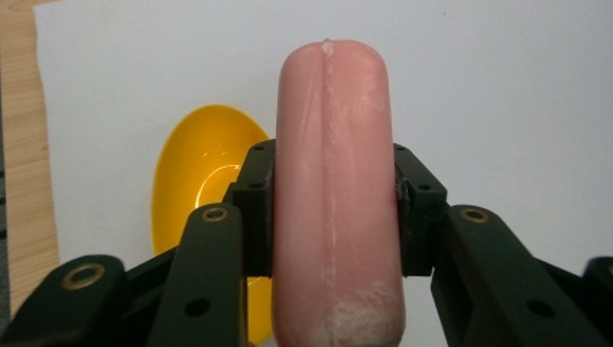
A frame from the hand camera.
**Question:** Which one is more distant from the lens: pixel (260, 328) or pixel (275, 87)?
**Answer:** pixel (275, 87)

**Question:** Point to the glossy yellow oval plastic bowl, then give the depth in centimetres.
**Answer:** (198, 172), 18.9 cm

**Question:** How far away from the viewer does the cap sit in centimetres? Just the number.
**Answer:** can't see any cap

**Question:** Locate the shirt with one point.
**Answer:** shirt not visible

